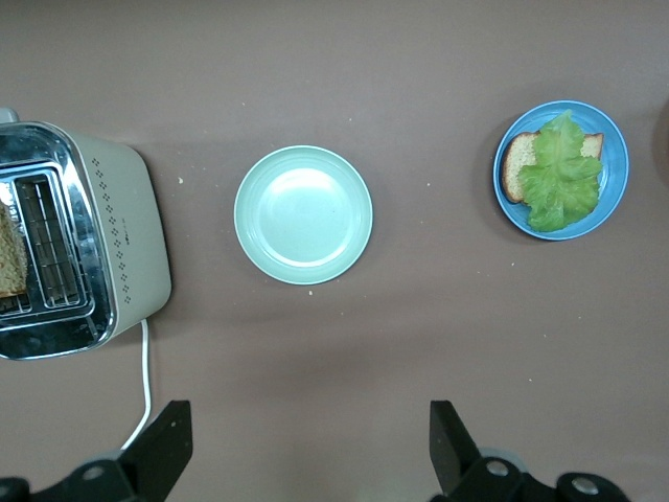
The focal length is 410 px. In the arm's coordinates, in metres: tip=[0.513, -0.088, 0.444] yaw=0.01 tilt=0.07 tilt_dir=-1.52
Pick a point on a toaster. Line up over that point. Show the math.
Toaster: at (77, 198)
Where the gripper would land: (330, 250)
Error right in the image ≈ -0.258 m
Error up in the image ≈ 0.087 m
Image right, in the arm's axes = (cos(yaw), sin(yaw)) = (cos(0.01), sin(0.01)) = (1.000, 0.010)
Image up, in the arm's axes = (-sin(yaw), cos(yaw)) = (-0.010, 1.000)
Move = error right * image right + error up * image up = -0.258 * (1.000, 0.010) + 0.087 * (-0.010, 1.000) = (-0.259, 0.084) m
New position = tip + move = (0.513, -0.088) + (-0.259, 0.084) = (0.254, -0.004) m
Length of the move = sqrt((-0.259)^2 + 0.084^2) = 0.272 m
Already lined up (within 0.02 m)? 0.272 >= 0.02, so no
